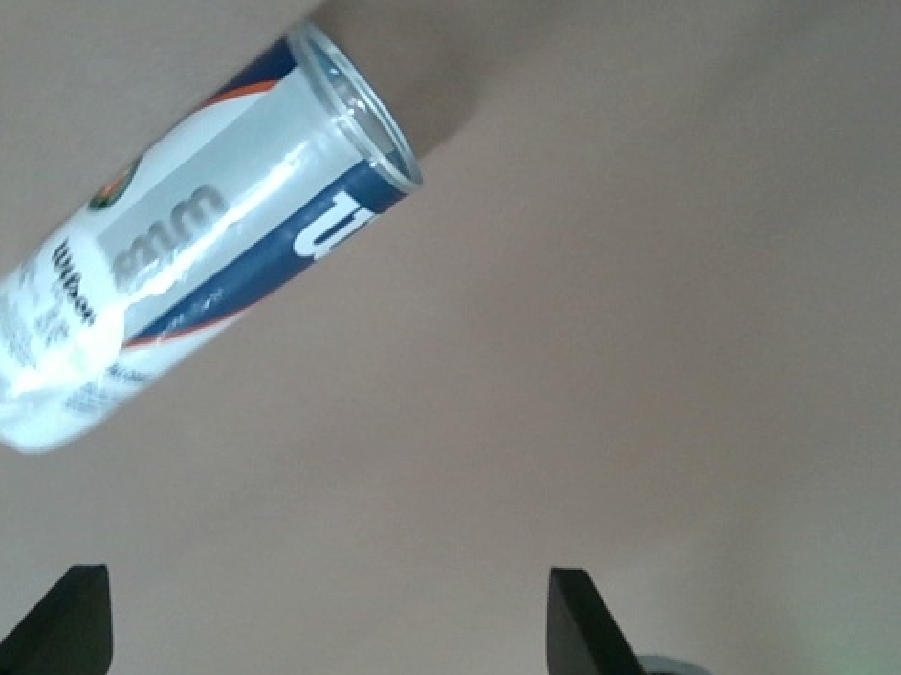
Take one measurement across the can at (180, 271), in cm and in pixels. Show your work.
Physical size ≈ 7.0 cm
Opposite edges: (111, 181), (224, 328)
Apparent size = √((224 - 111)² + (328 - 181)²) = 185 px
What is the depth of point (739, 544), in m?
0.42
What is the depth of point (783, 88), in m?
0.30
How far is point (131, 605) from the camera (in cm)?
45.2
